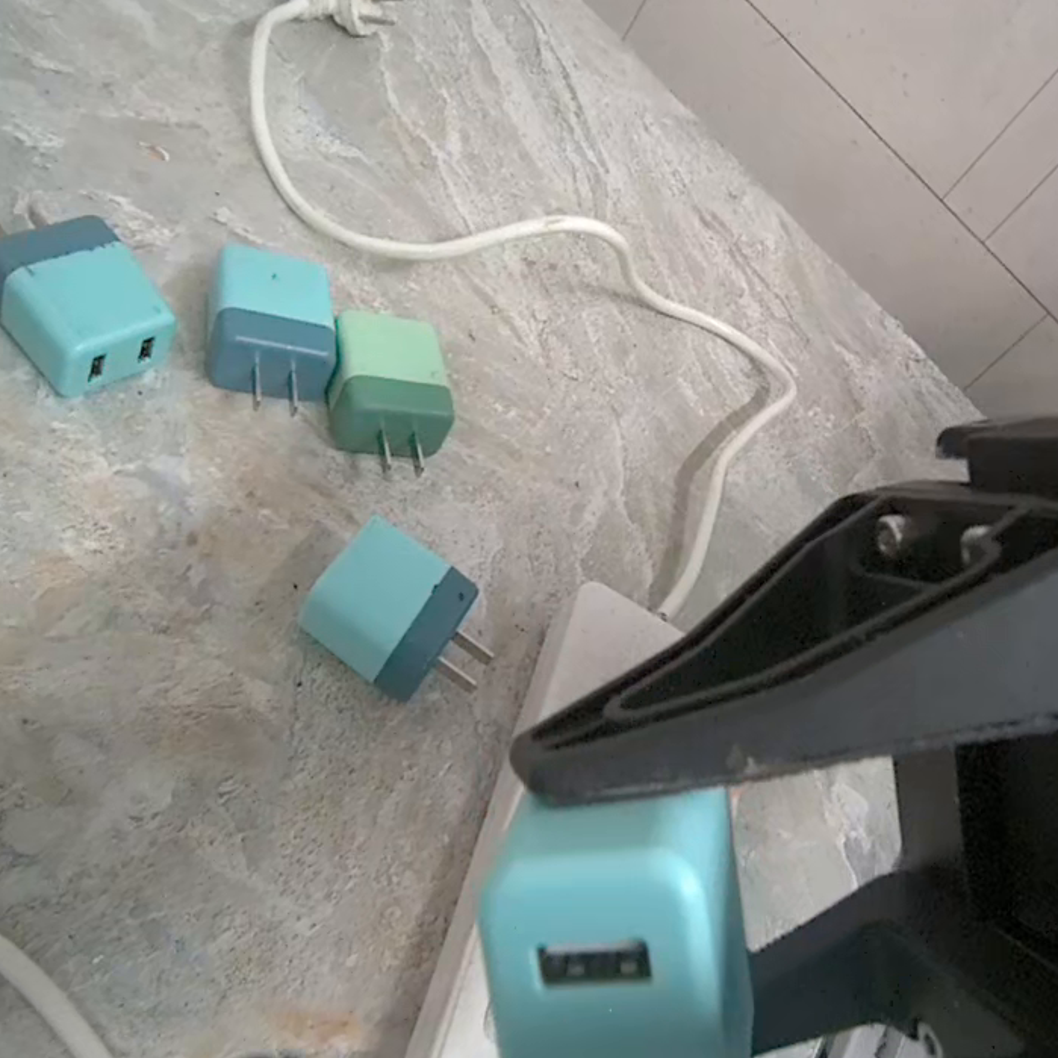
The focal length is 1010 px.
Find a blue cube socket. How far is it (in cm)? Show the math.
Location: (79, 306)
Edges: (18, 342), (133, 260)
Span in pixels = sqrt((133 - 18)^2 + (342 - 260)^2) = 141 px
Real span ≈ 4.4 cm
Depth = focal length * real span / span in pixels = 1010 * 4.4 / 141 = 31.5 cm
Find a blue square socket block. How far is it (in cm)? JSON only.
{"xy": [613, 937], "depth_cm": 11.0}
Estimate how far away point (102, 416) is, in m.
0.340
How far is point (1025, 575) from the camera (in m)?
0.120
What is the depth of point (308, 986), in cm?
28.6
